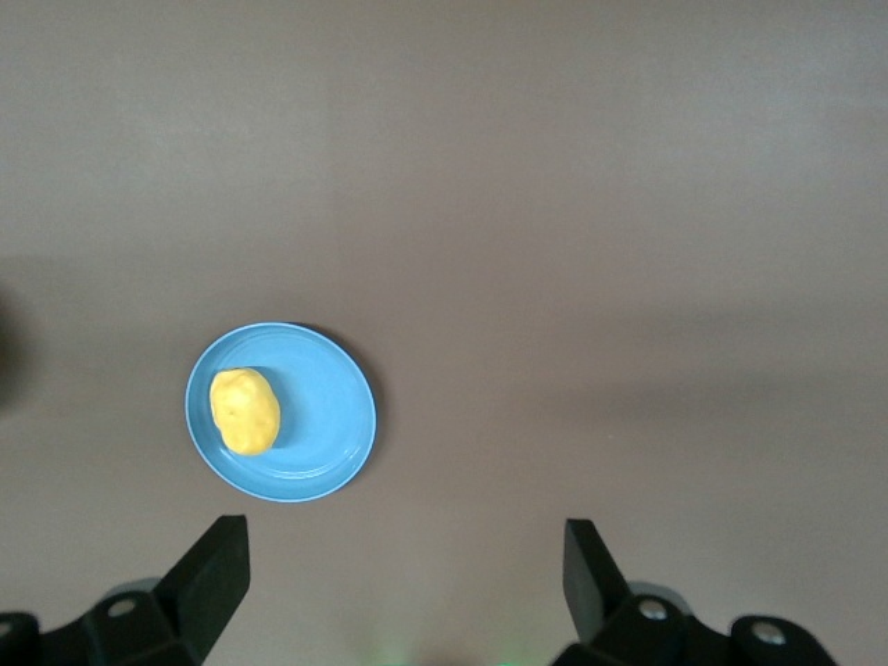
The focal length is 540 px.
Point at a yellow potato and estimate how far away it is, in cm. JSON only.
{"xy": [244, 405], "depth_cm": 52.1}
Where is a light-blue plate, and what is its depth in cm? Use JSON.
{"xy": [322, 447], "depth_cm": 57.6}
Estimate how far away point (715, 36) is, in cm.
47.7
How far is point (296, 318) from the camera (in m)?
0.550
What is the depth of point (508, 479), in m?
0.581
